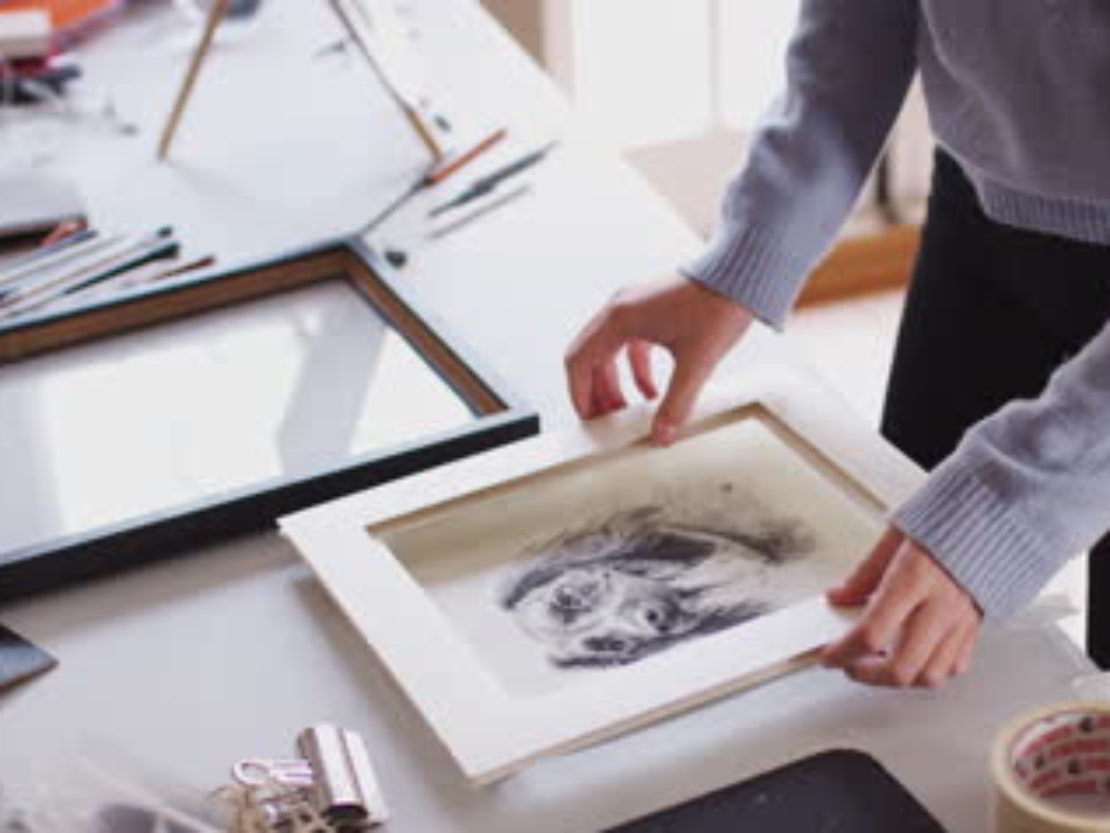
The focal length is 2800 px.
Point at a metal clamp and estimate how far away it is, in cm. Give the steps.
Position in the image: (327, 778)
Endpoints: (239, 761), (383, 799)
Size in pixels = sqrt((383 - 239)**2 + (799 - 761)**2) = 149 px
Real size ~ 8.2 cm
Distance from the camera = focal length * real size / size in pixels = 2800 * 8.2 / 149 = 154.1 cm
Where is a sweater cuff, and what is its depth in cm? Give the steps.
Position in the image: (978, 540)
Endpoints: (926, 484), (1031, 600)
Size in pixels = sqrt((1031 - 926)**2 + (600 - 484)**2) = 156 px
Real size ~ 8.7 cm
Distance from the camera = focal length * real size / size in pixels = 2800 * 8.7 / 156 = 156.2 cm
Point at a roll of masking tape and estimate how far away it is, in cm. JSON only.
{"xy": [1097, 806], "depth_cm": 150.5}
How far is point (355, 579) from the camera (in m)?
1.684
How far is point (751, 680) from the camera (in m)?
1.598
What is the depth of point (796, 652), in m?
1.605
